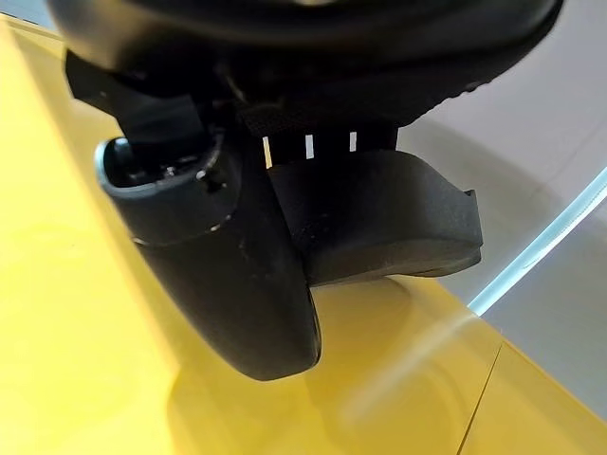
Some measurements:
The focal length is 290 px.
Q: How far apart are pixel x=293, y=186 and pixel x=291, y=301 in real space, point to point, in inches? Return JSON.
A: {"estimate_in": 1.5}
Q: How far is pixel x=465, y=22 from where the picture was taken, in inches? Return JSON.
A: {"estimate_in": 1.5}
Q: In terms of depth, which comes first from the camera: pixel x=116, y=89 or pixel x=291, y=301? Return JSON.
A: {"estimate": "pixel x=116, y=89"}
Q: Estimate the distance that separates pixel x=125, y=49 and pixel x=116, y=89. I need it in inches. Return JSON.
A: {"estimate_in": 0.3}
Q: Work out how far pixel x=199, y=300 is from the camera's viewpoint. I need it in inches. Return JSON.
A: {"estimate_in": 2.6}
Q: Estimate, in the real 3D scene, the distance from pixel x=199, y=300 to pixel x=465, y=22. I need it in inches. Return JSON.
A: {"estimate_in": 2.7}
Q: Estimate depth: pixel x=125, y=49. I need it in inches. Return JSON.
A: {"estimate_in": 1.8}
